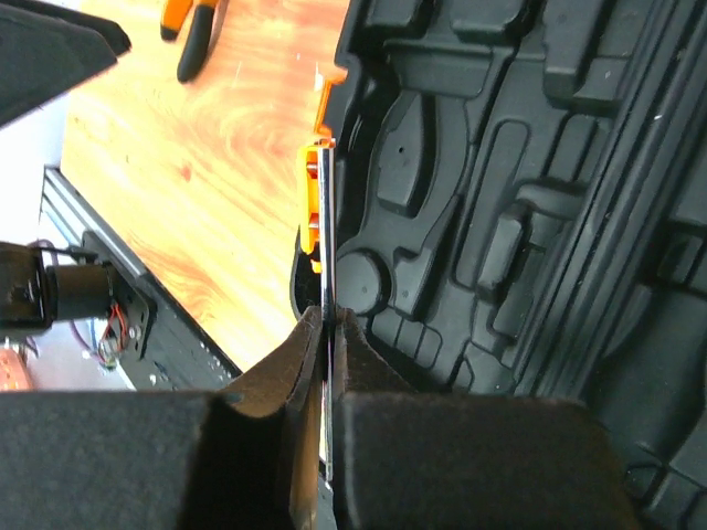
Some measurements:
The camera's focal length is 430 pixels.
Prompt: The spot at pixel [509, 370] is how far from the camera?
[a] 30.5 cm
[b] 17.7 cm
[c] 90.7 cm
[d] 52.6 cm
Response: b

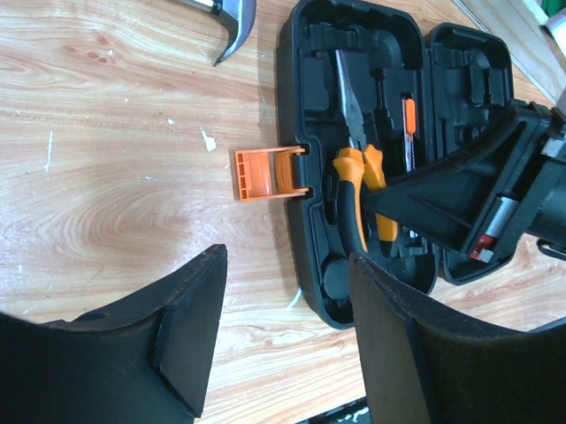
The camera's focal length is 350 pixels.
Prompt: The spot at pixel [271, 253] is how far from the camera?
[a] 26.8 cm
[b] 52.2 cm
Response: a

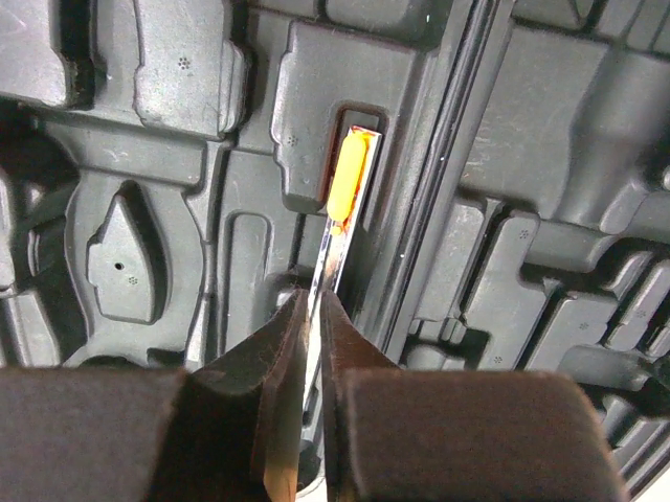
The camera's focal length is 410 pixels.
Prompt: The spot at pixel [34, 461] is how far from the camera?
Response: 3.0 cm

